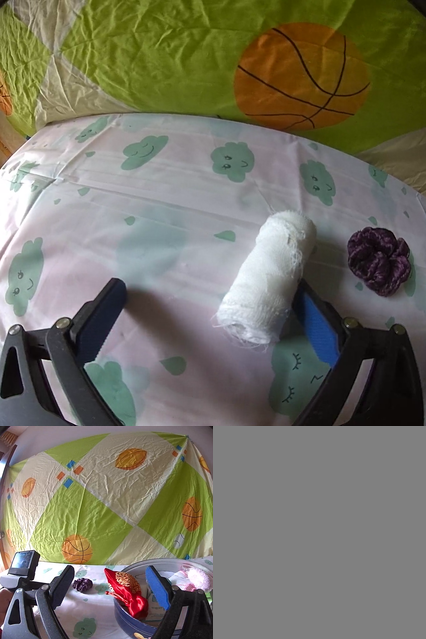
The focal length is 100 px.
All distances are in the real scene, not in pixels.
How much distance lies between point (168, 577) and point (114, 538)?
0.827ft

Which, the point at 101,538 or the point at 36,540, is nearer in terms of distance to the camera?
the point at 101,538

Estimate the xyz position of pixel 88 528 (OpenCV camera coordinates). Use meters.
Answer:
(-0.071, -0.016, 0.392)

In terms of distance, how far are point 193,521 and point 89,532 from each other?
476mm

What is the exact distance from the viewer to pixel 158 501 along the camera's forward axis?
0.348 metres

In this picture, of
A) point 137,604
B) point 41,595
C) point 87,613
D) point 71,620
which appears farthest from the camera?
point 87,613

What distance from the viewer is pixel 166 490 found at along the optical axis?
33.5 centimetres

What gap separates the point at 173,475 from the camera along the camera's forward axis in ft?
1.022

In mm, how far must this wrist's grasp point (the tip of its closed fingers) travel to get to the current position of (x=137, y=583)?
76

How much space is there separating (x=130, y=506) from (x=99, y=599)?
32.6 cm

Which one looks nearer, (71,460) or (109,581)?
(109,581)

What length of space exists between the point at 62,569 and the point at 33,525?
0.921 ft

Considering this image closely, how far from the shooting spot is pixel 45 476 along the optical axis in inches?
15.26

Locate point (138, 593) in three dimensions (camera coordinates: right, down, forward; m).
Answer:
(0.050, 0.096, 0.134)

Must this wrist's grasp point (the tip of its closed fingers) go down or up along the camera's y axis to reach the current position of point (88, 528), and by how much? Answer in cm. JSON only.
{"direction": "up", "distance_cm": 6.1}

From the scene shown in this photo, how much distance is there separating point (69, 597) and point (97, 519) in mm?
288

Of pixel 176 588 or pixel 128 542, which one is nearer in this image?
pixel 176 588

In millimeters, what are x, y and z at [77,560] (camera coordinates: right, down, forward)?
(-137, 126, 439)

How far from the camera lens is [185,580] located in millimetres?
150

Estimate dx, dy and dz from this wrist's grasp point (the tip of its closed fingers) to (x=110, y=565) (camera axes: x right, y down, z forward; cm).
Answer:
(1.3, 9.8, 29.1)

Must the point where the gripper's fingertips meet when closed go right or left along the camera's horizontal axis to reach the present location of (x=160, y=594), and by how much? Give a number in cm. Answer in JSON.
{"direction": "right", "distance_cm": 4.3}

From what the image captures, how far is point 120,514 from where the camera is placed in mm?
372

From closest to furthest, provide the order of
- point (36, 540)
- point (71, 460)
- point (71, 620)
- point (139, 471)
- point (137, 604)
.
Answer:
point (137, 604) < point (71, 620) < point (139, 471) < point (71, 460) < point (36, 540)

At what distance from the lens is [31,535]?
44.1 cm

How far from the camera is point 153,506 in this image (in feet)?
1.164

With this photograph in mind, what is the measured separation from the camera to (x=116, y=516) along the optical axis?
1.228 ft

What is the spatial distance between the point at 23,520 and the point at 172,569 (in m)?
0.755
